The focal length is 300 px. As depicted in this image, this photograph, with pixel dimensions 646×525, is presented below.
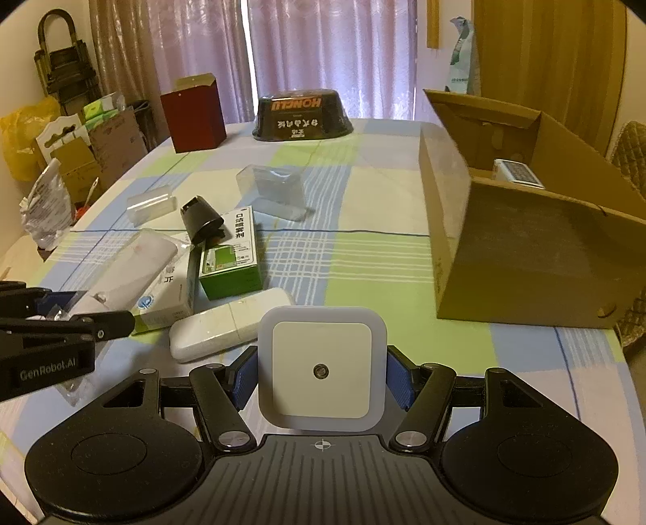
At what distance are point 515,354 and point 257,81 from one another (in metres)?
1.600

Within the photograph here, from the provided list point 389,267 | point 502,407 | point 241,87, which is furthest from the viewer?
point 241,87

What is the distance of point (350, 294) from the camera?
270 millimetres

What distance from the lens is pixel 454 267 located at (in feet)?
0.662

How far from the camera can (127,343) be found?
0.238m

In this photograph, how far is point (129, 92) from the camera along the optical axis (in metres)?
1.339

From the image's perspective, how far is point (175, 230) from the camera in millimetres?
367

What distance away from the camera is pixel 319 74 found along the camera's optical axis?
1251 mm

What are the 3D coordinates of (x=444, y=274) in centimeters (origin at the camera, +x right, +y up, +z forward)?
(9.6, 0.4, 22.4)

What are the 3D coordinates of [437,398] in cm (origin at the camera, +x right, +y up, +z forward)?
(3.1, -3.2, 7.3)

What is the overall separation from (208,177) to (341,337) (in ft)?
1.462

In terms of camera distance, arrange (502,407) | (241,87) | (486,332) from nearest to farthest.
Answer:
(502,407)
(486,332)
(241,87)

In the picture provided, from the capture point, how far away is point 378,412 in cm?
12.1

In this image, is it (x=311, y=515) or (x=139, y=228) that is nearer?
(x=311, y=515)

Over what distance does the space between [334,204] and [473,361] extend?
0.829 ft

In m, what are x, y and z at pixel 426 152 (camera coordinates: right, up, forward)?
(0.135, 0.164, 0.351)

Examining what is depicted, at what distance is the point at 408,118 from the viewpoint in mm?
1309

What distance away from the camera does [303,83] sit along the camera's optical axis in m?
1.293

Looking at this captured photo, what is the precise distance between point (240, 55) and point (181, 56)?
1.131 ft

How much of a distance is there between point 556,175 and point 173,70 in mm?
1749

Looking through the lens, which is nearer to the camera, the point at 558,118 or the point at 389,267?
the point at 389,267

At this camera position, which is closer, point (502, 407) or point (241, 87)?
point (502, 407)

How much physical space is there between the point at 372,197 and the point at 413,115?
121.5cm
